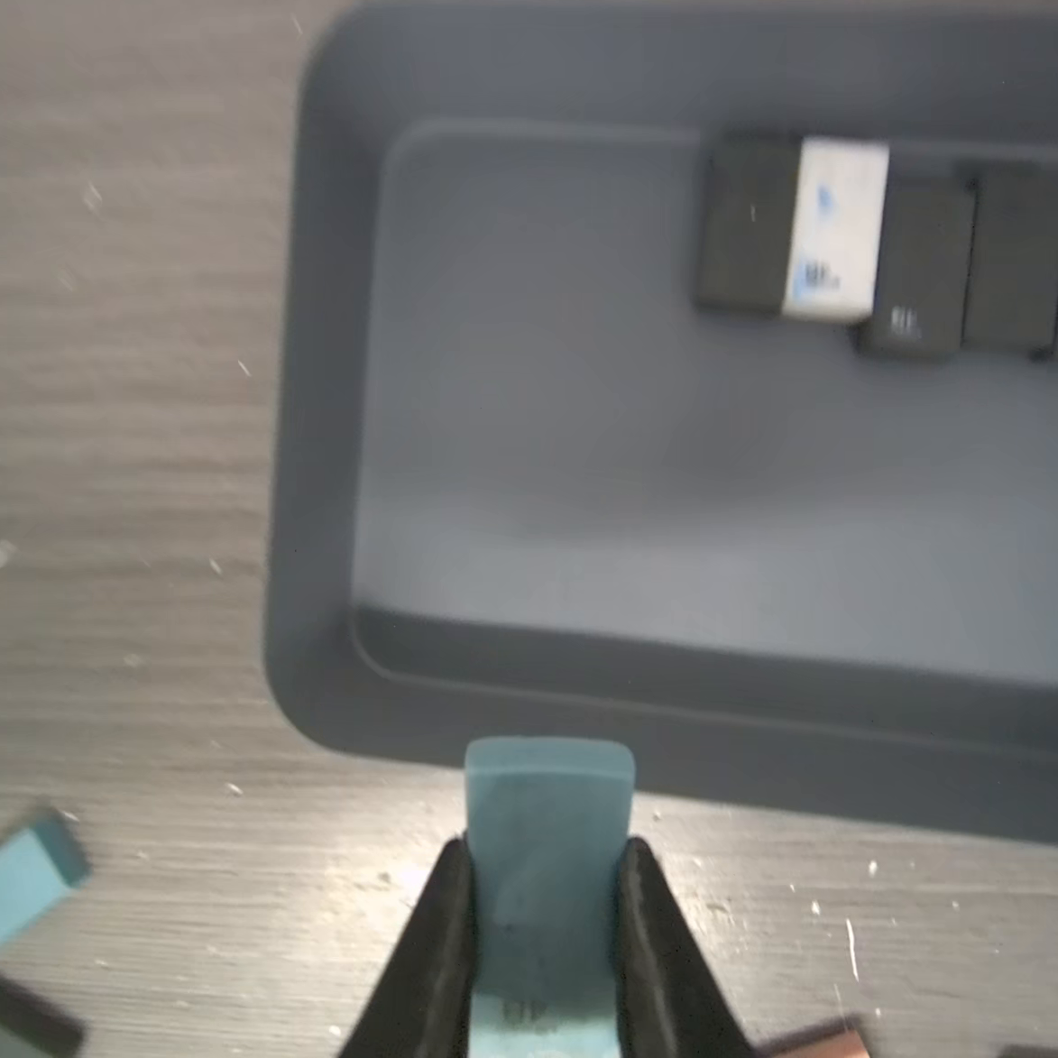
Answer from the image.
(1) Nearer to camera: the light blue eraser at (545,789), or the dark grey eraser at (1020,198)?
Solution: the light blue eraser
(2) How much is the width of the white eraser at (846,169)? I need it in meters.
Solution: 0.024 meters
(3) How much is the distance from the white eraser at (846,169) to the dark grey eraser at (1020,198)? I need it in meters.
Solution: 0.048 meters
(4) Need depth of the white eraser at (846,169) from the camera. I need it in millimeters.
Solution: 171 millimeters
